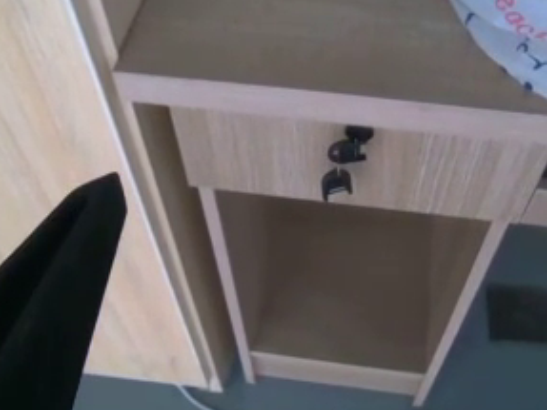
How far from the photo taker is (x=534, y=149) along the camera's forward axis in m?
0.461

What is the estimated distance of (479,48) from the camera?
0.457 meters

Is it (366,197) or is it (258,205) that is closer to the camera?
(366,197)

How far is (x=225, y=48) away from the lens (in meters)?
0.465

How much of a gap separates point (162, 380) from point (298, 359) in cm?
20.5

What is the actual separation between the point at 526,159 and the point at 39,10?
1.174 ft

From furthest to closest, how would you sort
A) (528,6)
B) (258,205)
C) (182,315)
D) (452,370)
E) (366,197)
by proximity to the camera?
1. (452,370)
2. (258,205)
3. (182,315)
4. (366,197)
5. (528,6)

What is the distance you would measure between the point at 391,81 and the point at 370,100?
0.89 inches

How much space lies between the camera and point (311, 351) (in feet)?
3.070

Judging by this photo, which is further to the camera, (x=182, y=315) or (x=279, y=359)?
(x=279, y=359)

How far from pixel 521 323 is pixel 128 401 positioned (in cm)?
68.5

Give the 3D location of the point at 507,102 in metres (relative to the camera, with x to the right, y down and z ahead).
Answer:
(0.161, -0.070, 0.427)

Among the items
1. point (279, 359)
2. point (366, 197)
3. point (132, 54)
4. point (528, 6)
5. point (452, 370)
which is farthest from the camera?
point (452, 370)

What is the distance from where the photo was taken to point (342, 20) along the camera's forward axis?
0.480m

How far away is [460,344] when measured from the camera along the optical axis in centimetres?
108.0

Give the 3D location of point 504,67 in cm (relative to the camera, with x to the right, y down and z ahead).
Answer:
(16.0, -9.4, 43.2)

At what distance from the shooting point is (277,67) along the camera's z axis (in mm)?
451

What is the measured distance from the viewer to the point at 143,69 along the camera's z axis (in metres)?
0.455

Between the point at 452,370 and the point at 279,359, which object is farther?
the point at 452,370

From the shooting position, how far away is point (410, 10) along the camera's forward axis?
0.483 meters

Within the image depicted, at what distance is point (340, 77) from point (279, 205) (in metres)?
0.609

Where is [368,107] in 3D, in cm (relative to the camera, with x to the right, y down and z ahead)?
(6.7, -6.6, 43.9)

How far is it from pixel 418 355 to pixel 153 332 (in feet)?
1.274
